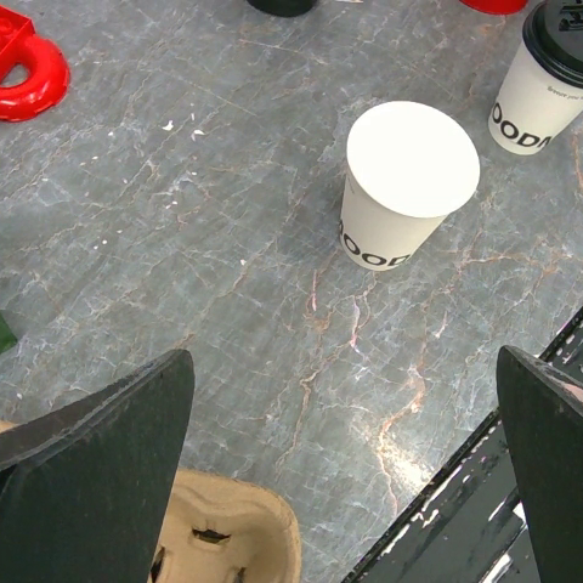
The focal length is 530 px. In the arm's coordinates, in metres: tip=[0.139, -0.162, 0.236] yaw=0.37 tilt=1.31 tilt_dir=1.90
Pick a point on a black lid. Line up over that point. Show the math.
Black lid: at (575, 29)
Where the gripper would land: (289, 458)
Gap right in the picture ≈ 0.200 m
Gap up in the picture ≈ 0.306 m
Picture right, in the arm's axes = (cos(yaw), sin(yaw)) = (cos(0.37), sin(0.37)) = (0.932, 0.362)
Picture up, in the arm's axes = (-sin(yaw), cos(yaw)) = (-0.362, 0.932)
Move = gap right × picture right + gap up × picture up = 0.200 × (0.932, 0.362) + 0.306 × (-0.362, 0.932) = (0.076, 0.358) m
Goal = tip + move = (0.139, -0.162) + (0.076, 0.358) = (0.215, 0.196) m
Distance to move = √(0.076² + 0.358²) = 0.366 m
Lined up before the move (within 0.02 m)? 0.366 ≥ 0.02, so no
